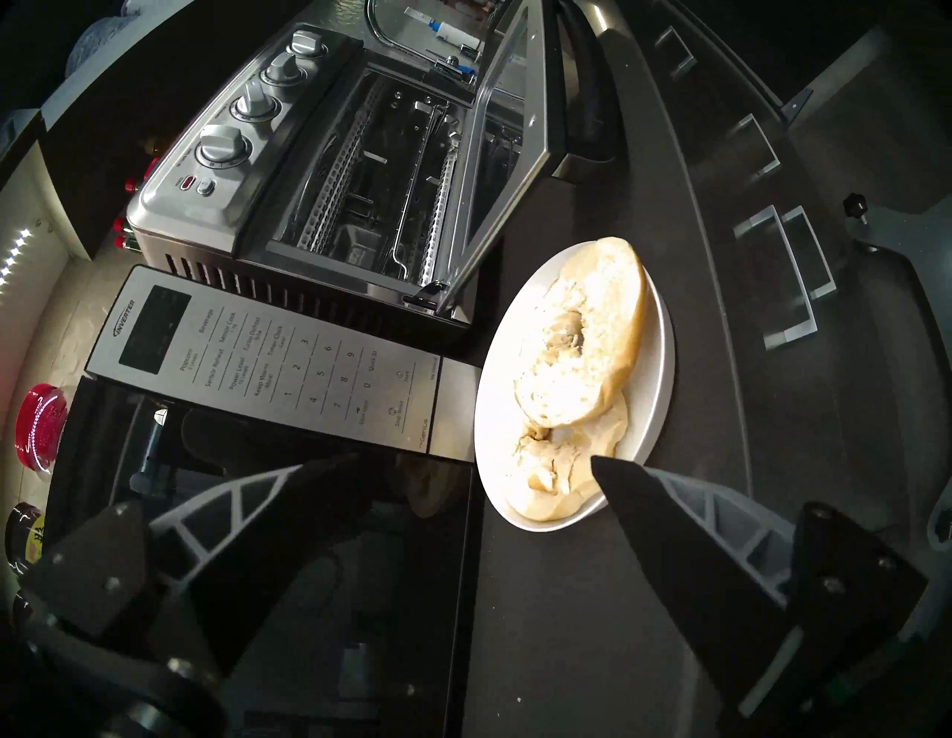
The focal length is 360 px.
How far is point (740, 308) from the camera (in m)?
0.161
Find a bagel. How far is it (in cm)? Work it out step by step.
Pixel: (573, 311)
Edge pixels: (553, 427), (617, 238)
Size in the image = √((617 − 553)² + (427 − 238)²) = 200 px
Actual size ≈ 10.4 cm
Depth = focal length × actual size ÷ size in the image = 360 × 10.4 ÷ 200 = 18.7 cm
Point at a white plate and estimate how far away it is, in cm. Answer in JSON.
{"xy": [649, 385], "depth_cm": 15.9}
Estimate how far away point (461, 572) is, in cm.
26.4
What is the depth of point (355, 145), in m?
0.391
